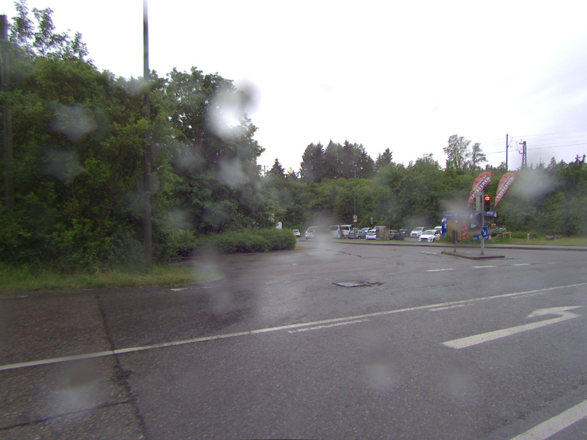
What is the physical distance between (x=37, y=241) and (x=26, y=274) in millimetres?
1202

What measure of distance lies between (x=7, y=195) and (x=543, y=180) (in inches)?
2351

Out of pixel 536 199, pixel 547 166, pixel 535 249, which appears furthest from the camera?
pixel 547 166

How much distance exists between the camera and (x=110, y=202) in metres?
9.15

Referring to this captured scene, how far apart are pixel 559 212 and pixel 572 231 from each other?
9.24 feet

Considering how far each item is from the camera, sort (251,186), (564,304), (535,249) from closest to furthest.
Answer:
(564,304) < (535,249) < (251,186)

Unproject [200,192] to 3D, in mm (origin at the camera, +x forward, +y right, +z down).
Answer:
(23243, -6020, -1730)

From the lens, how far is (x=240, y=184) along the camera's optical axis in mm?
25549

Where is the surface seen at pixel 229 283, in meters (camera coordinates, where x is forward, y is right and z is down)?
(9.09, -1.64, 1.54)

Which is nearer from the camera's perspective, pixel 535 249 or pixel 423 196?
pixel 535 249

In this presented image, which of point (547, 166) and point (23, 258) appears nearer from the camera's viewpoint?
point (23, 258)

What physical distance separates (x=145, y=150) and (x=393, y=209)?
56993 mm

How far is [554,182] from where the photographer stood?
53.3 m

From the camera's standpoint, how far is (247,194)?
1163 inches

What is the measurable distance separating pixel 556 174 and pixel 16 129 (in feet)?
217

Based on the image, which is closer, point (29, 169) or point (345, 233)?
point (29, 169)

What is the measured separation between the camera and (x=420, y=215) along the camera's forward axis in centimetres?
5828

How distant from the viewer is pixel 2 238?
27.0 ft

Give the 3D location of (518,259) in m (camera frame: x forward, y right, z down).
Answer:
(16.42, 10.00, 1.70)

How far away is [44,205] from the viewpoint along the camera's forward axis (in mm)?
8630

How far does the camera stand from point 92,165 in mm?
8153

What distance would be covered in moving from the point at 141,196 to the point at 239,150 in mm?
19710

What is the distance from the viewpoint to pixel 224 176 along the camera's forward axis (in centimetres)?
2525
